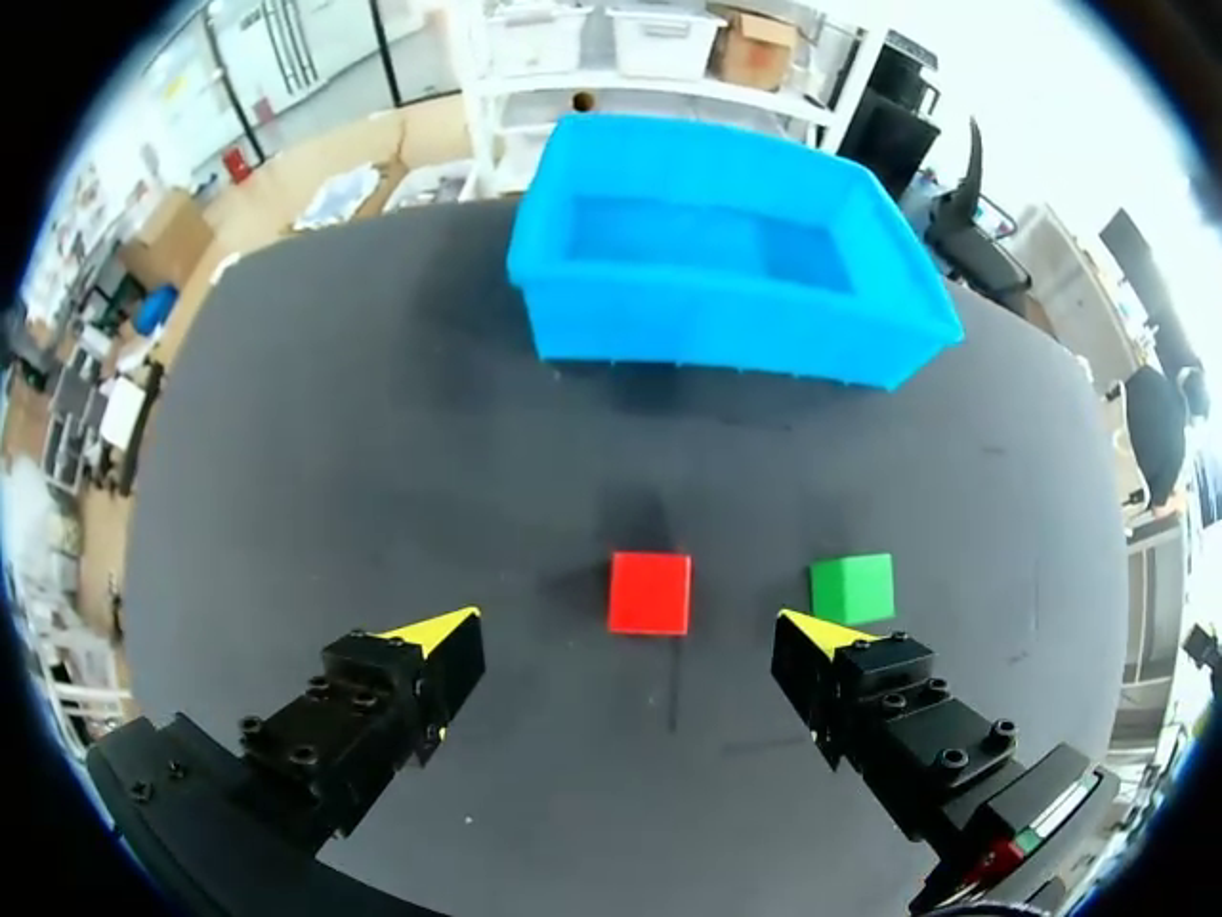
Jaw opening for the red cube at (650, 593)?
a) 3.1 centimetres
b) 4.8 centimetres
a
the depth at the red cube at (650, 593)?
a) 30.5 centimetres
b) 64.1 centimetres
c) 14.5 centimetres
c
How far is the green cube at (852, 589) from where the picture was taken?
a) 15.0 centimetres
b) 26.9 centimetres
a
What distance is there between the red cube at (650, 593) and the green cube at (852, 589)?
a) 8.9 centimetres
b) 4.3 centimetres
a
